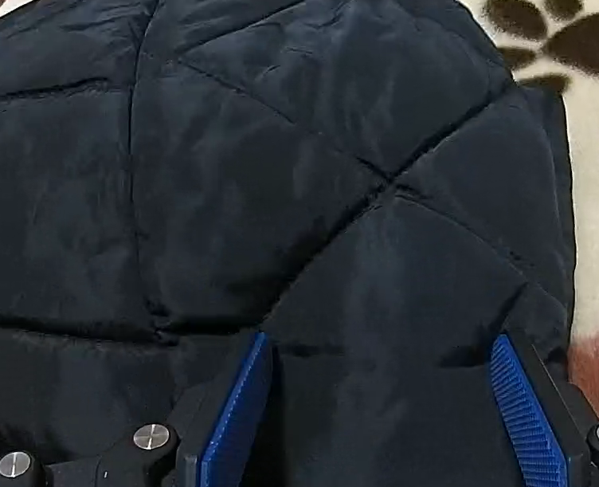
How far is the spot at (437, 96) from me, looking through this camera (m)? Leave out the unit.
0.151
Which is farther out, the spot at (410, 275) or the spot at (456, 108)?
spot at (456, 108)
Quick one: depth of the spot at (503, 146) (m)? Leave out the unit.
0.146
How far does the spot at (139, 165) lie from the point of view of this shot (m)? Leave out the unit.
0.138
